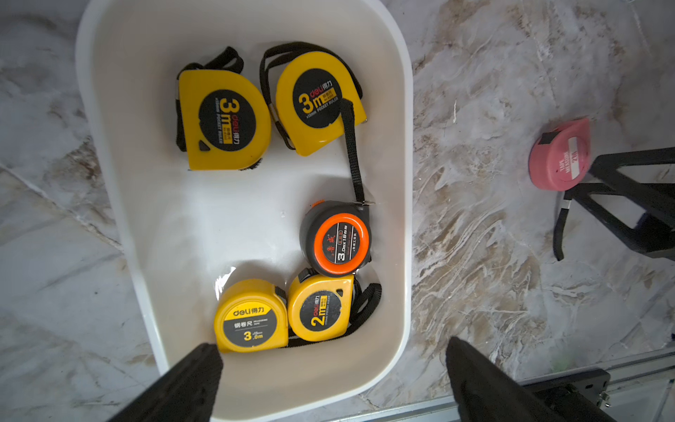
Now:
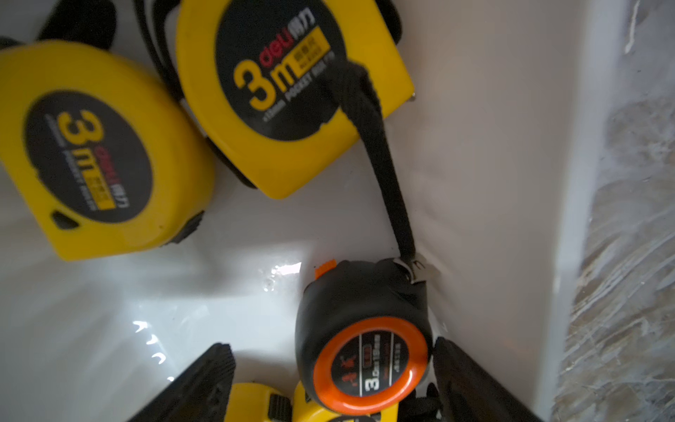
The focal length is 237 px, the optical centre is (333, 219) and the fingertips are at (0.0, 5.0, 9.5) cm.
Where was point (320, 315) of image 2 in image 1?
[318, 213]
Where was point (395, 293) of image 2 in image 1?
[354, 207]
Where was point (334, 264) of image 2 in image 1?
[323, 201]
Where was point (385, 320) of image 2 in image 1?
[350, 216]
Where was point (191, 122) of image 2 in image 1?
[271, 114]
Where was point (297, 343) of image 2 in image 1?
[303, 231]
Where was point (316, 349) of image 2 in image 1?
[317, 227]
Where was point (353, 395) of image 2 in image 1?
[331, 261]
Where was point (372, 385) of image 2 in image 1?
[341, 257]
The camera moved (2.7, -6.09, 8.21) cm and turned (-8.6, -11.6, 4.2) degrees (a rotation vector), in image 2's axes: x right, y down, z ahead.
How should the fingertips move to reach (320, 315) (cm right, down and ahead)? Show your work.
Match in image 1: (318, 213)
Lens distortion: small
Corrected for the turn = (318, 213) rotated by (8.6, 11.6, -4.2) degrees = (365, 176)
Shift in y = 176 − 315 = -139 px
Pixels from centre = 176 − 219 = -43 px
Depth = (focal length × move down − pixels from centre × move ahead) ÷ shift = (237 × (-6.09) − (-43) × 8.21) ÷ (-139) = (-1443.33 − (-353.03)) ÷ (-139) = -1090.3 ÷ (-139) = 7.8 cm
Right of the camera ≈ -0.4 cm
Down from the camera ≈ 3.0 cm
Offset = (right, down, depth) − fingertips = (-0.4, 3.0, 7.8) − (0.0, 5.0, 9.5) = (-0.4, -2.0, -1.7) cm
If I closed now, would that point be between the fingertips? no
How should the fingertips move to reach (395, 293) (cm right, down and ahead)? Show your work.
Match in image 1: (354, 207)
Lens distortion: small
Corrected for the turn = (354, 207) rotated by (8.6, 11.6, -4.2) degrees = (403, 166)
Shift in y = 166 − 293 = -127 px
Pixels from centre = 166 − 219 = -53 px
Depth = (focal length × move down − pixels from centre × move ahead) ÷ shift = (237 × (-6.09) − (-53) × 8.21) ÷ (-127) = (-1443.33 − (-435.13)) ÷ (-127) = -1008.2 ÷ (-127) = 7.9 cm
Right of the camera ≈ 2.0 cm
Down from the camera ≈ 2.3 cm
Offset = (right, down, depth) − fingertips = (2.0, 2.3, 7.9) − (0.0, 5.0, 9.5) = (2.0, -2.7, -1.6) cm
If I closed now, would that point be between the fingertips? no
